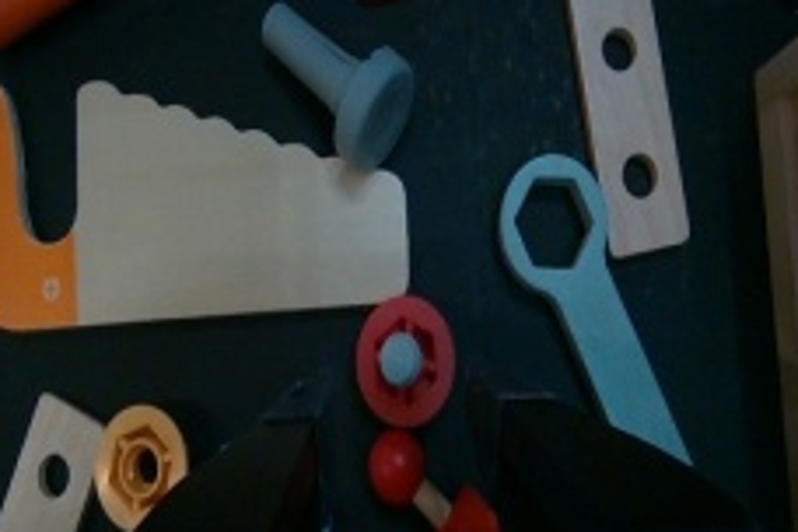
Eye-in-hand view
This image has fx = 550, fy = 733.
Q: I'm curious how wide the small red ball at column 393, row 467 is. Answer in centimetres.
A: roughly 1.7 centimetres
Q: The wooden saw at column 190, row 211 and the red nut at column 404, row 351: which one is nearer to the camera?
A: It looks like the red nut is nearer.
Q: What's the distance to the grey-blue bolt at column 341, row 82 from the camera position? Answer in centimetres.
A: About 18.0 centimetres.
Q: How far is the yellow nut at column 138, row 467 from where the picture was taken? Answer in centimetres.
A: Maybe 19.5 centimetres.
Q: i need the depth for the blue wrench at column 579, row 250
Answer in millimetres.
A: 193 millimetres.
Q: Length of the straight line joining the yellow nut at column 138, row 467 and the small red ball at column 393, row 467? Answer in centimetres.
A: Approximately 9.2 centimetres.
